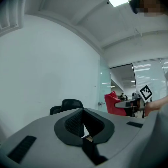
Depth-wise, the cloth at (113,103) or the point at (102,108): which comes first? Looks like the cloth at (113,103).
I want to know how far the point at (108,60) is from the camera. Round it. I'd say 79 inches.
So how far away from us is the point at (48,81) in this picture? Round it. Around 22 inches.
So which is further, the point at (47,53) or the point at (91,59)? The point at (91,59) is the farther one.
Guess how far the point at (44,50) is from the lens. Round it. About 20 inches from the camera.
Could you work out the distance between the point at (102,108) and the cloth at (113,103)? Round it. 45 inches
